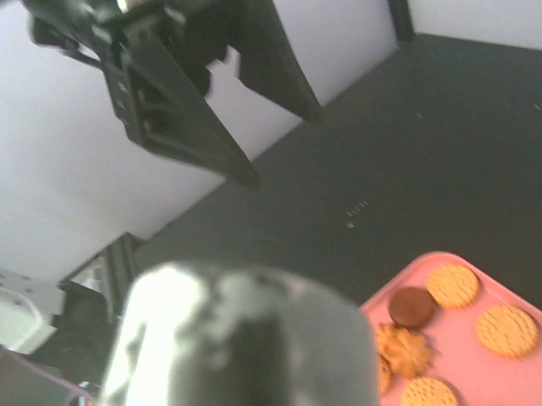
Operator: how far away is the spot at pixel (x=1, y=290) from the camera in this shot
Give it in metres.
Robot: 0.355 m
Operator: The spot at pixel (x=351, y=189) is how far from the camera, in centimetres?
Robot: 53.4 cm
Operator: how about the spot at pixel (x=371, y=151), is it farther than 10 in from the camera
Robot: yes
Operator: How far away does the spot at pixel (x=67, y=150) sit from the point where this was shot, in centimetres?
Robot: 62.4 cm
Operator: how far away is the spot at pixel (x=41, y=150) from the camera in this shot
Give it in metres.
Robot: 0.607 m
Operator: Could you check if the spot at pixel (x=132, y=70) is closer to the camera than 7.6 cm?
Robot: no
